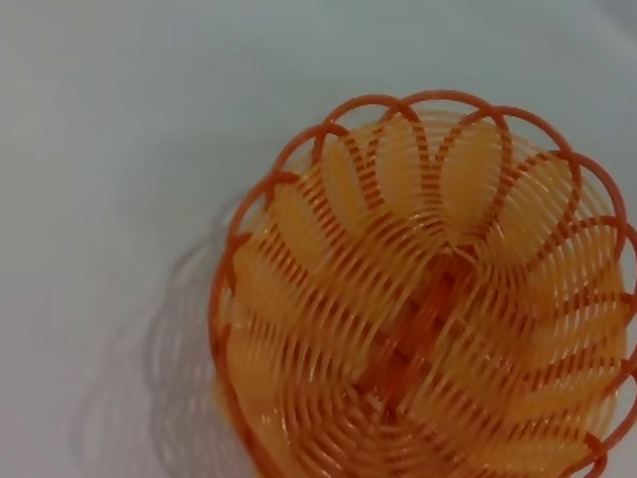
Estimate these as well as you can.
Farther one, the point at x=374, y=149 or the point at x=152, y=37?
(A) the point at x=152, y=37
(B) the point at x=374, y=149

(A)

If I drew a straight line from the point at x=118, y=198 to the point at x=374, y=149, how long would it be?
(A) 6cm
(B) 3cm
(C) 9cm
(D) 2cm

(C)

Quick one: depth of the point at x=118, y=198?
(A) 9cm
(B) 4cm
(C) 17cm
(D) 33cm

(D)

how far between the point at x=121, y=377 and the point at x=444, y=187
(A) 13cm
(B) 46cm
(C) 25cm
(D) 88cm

(A)

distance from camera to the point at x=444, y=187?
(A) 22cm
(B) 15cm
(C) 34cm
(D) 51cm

(C)

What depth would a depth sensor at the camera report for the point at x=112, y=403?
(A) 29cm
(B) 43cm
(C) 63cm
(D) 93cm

(A)

